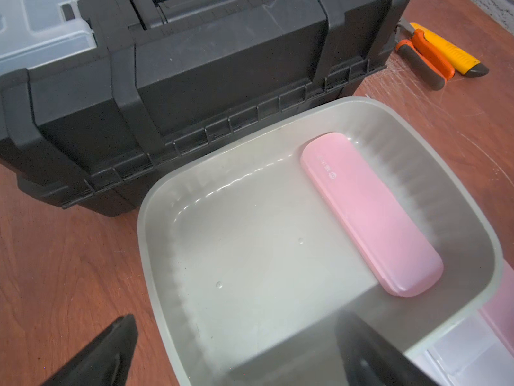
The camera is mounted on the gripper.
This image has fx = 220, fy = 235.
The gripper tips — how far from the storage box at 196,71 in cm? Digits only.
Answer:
16.1
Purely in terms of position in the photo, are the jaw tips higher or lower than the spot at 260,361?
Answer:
higher
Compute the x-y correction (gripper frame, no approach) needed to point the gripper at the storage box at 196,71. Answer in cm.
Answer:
left: 3.2 / up: 9.5
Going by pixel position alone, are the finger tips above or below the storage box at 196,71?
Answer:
below
